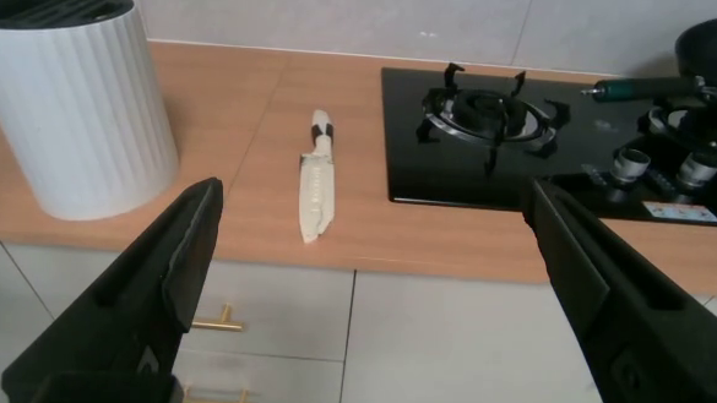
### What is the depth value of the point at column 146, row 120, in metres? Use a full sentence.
The distance from the camera to the point at column 146, row 120 comes out to 0.409 m.

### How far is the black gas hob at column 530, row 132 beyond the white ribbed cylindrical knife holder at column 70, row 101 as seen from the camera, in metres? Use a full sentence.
From the viewpoint, the black gas hob at column 530, row 132 is farther than the white ribbed cylindrical knife holder at column 70, row 101 by approximately 0.302 m.

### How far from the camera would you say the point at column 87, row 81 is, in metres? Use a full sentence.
Seen from the camera, the point at column 87, row 81 lies at a depth of 0.341 m.

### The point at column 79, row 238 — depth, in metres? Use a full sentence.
From where the picture was taken, the point at column 79, row 238 is about 0.412 m away.

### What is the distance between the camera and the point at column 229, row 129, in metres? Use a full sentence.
From the lens, the point at column 229, row 129 is about 0.582 m away.

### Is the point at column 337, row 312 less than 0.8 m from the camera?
yes

